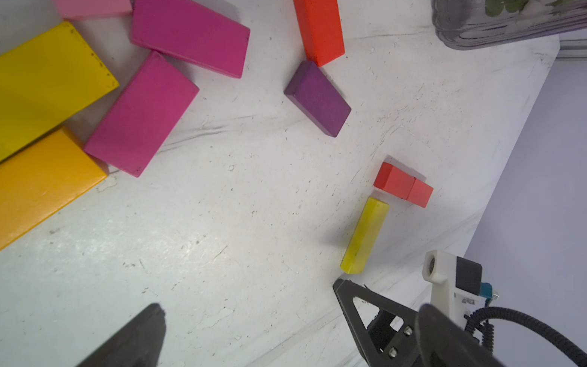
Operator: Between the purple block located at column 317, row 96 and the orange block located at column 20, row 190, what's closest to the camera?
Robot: The orange block
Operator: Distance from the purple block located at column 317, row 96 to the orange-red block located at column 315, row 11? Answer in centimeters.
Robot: 5.4 centimeters
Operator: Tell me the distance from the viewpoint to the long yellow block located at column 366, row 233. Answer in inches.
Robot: 11.8 inches
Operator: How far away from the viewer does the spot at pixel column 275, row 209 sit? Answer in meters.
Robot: 0.225 meters
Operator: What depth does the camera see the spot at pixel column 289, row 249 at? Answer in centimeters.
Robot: 25.1 centimeters
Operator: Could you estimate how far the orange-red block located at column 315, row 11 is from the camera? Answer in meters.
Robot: 0.171 meters
